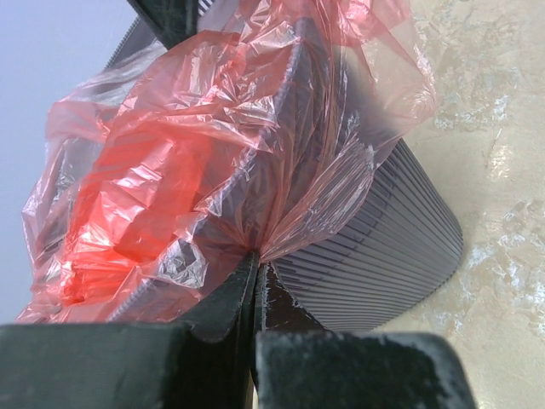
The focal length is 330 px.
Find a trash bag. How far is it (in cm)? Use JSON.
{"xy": [247, 144], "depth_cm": 12.4}
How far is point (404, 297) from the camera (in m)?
0.311
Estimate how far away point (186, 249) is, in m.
0.116
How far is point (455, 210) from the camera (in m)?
0.354
